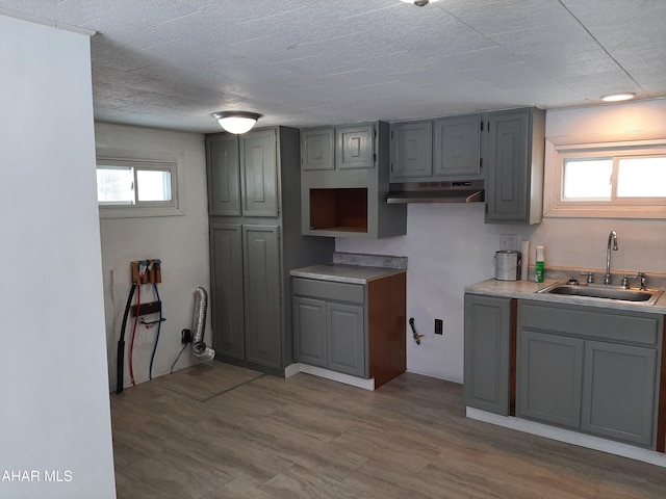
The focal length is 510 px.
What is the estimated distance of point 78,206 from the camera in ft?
5.96

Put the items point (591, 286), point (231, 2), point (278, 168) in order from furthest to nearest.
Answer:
point (278, 168), point (591, 286), point (231, 2)

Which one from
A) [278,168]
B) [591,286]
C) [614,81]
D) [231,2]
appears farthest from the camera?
[278,168]

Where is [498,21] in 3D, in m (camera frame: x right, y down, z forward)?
(0.57, -0.78, 1.76)

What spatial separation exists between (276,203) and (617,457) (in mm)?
2980

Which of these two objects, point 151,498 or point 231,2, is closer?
point 231,2

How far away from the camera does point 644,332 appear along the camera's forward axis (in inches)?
112

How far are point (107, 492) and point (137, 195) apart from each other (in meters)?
2.77

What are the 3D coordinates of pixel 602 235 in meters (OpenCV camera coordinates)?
(1.84, -0.10, 3.50)

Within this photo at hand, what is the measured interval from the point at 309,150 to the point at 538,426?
272 cm

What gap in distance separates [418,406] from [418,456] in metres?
0.73

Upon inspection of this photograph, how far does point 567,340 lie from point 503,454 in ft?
2.59

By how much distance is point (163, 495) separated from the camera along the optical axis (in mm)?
2717

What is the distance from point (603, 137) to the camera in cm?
343

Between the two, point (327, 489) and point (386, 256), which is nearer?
point (327, 489)

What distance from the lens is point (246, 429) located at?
3.46 meters

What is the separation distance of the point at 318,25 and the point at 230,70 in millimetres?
746

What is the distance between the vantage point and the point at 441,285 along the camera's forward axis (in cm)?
425

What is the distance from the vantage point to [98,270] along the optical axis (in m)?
1.90

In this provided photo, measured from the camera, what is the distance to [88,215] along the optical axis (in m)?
1.85

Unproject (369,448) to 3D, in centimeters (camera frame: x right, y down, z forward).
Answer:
(23, 124, 317)

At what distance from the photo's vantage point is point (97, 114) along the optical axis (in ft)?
11.8
